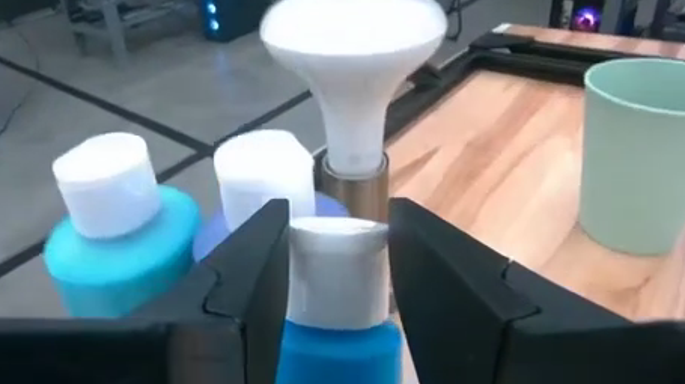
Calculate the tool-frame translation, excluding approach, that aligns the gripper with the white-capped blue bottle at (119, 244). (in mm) Left: 64 millimetres; down: 25 millimetres.
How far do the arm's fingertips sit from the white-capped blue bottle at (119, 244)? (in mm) About 74 millimetres.
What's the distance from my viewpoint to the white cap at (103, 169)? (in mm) About 137 millimetres.
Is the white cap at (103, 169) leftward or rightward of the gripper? Left.
